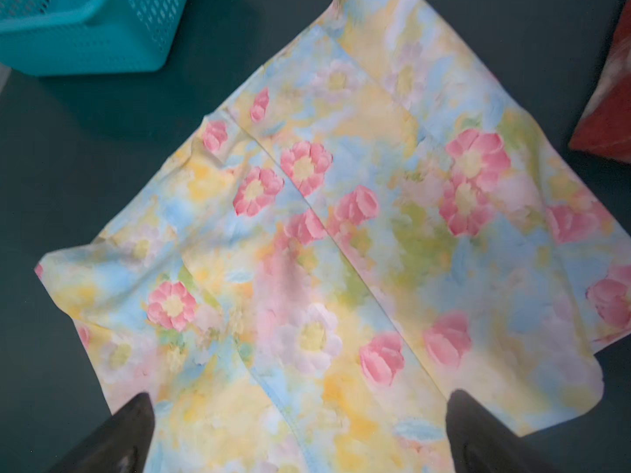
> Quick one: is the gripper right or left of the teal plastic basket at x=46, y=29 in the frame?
Right
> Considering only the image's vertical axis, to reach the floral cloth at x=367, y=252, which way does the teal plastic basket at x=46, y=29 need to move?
Down
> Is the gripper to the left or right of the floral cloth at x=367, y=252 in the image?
Left
